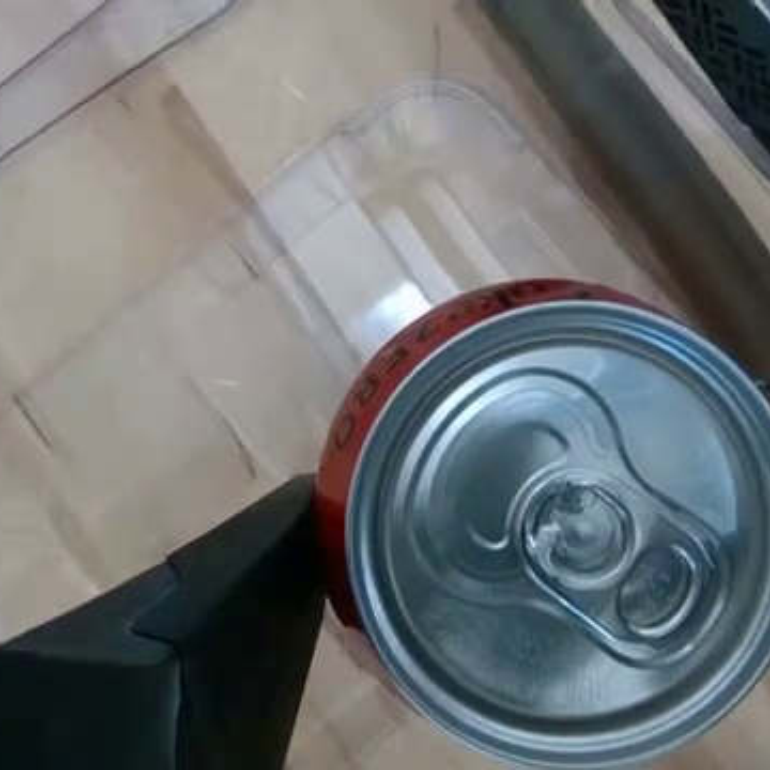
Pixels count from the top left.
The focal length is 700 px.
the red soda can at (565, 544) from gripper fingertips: 0.026 meters
